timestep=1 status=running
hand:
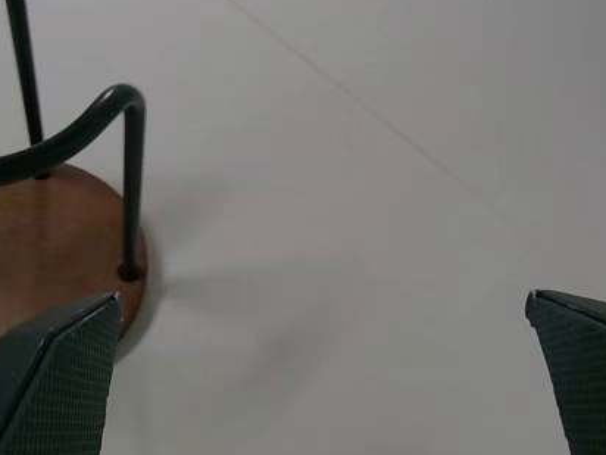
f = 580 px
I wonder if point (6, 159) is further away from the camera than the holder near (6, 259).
No.
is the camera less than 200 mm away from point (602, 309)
Yes.
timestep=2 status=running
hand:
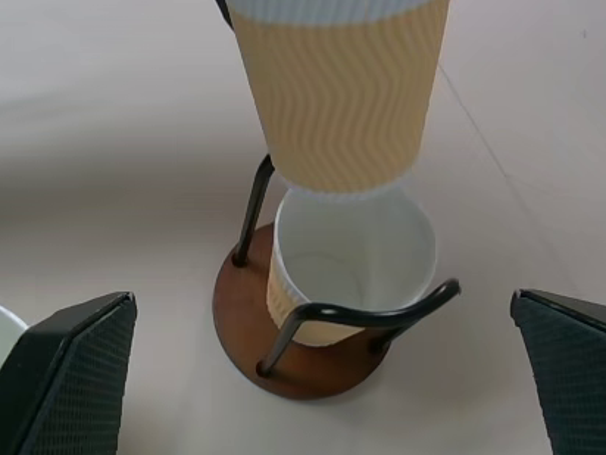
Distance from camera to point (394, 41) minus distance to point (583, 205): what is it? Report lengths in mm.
-260 mm.
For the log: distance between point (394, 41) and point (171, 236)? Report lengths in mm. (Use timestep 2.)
214 mm.
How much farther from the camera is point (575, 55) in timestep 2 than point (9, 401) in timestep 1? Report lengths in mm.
416 mm.
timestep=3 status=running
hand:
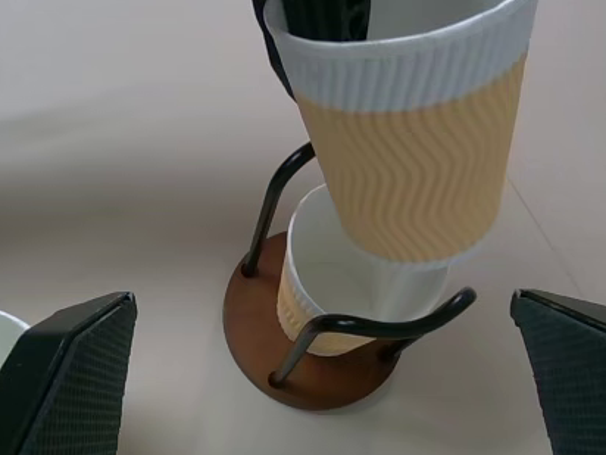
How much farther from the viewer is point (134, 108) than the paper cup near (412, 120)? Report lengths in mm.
220 mm.
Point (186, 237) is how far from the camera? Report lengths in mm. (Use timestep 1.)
276 mm.
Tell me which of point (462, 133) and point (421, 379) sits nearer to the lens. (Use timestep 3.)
Point (462, 133).
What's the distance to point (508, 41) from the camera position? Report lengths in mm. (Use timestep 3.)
145 mm.
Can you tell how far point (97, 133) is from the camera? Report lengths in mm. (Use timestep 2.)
358 mm.
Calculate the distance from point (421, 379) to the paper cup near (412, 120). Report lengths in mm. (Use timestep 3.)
219 mm.
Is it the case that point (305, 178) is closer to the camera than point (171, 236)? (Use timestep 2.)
Yes.
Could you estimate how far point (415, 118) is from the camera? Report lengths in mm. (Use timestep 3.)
152 mm.
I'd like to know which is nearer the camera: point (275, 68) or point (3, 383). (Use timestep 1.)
Point (3, 383).
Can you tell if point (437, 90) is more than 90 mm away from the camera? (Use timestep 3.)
Yes.
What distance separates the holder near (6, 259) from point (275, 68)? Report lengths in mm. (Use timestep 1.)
198 mm.
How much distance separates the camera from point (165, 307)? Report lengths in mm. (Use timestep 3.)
323 mm.
